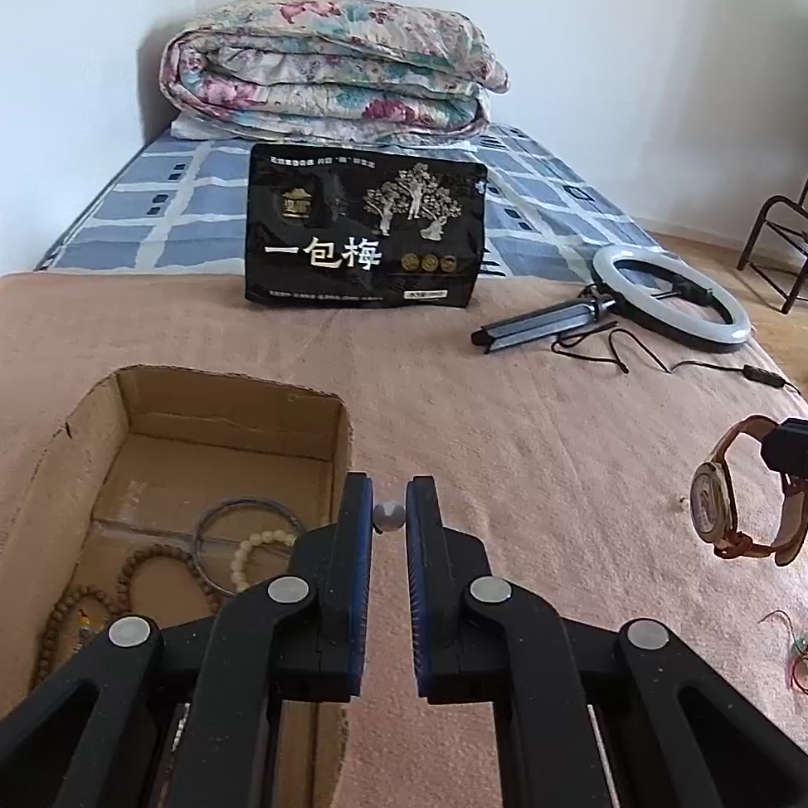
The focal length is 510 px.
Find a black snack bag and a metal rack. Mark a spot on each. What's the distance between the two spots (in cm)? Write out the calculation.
Black snack bag: pixel (348, 227), depth ≈ 47.4 cm
Metal rack: pixel (805, 242), depth ≈ 145.9 cm
Difference across the image ≈ 170.4 cm
Depth difference = 145.9 − 47.4 = 98.5 cm
Straight-line distance = √(difference across the image² + depth difference²) = √(170.4² + 98.5²) = 196.8 cm
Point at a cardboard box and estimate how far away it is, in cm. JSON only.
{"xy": [155, 449], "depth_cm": 33.2}
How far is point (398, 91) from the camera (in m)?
1.01
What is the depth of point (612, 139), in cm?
159.8
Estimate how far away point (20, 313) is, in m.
0.41
